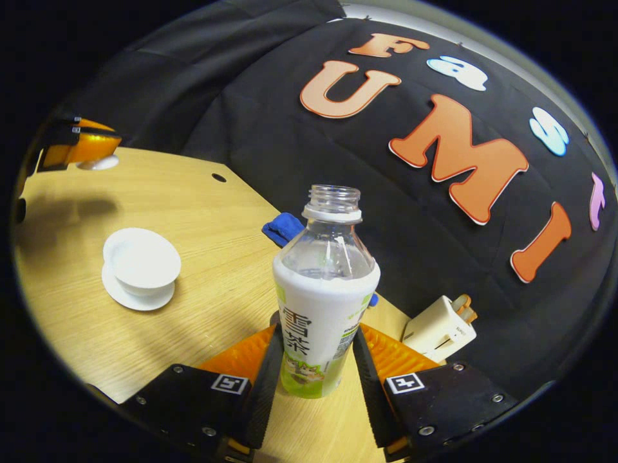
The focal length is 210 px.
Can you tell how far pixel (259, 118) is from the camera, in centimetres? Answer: 61.9 centimetres
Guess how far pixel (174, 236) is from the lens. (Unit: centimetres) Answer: 30.0 centimetres
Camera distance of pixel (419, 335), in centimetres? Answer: 34.1 centimetres
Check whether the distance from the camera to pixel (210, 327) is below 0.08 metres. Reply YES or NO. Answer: NO
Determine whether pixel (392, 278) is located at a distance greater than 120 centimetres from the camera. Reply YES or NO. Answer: NO
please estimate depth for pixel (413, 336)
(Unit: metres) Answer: 0.354 metres
